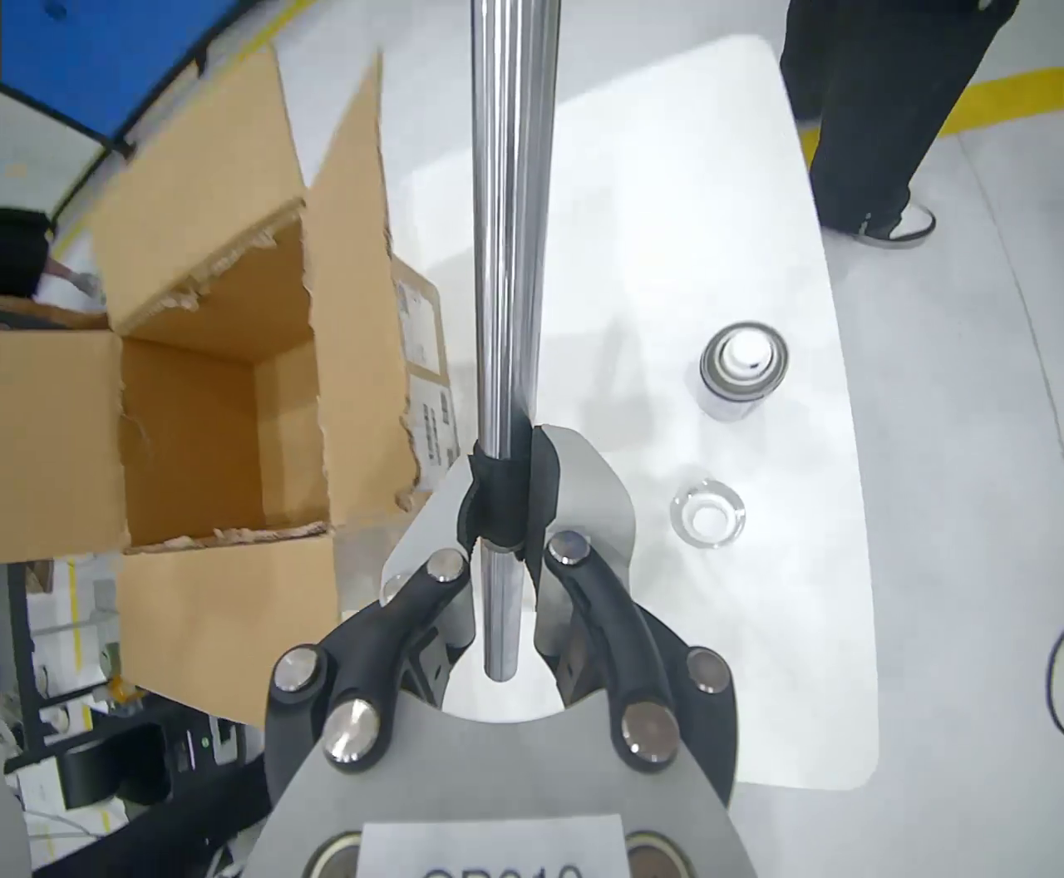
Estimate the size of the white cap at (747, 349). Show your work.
True size ≈ 2.8 cm
Edge pixels: (747, 328), (747, 380)
Size in the image = 380 - 328 = 52 px
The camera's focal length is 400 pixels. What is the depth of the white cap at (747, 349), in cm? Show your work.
Depth = focal length · true size / size in the image = 400 · 2.8 / 52 = 21.5 cm
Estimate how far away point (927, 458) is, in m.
0.713
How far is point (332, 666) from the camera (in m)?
0.068
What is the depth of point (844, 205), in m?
0.671
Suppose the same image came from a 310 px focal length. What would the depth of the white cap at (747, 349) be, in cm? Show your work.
Depth = focal length · true size / size in the image = 310 · 2.8 / 52 = 16.7 cm
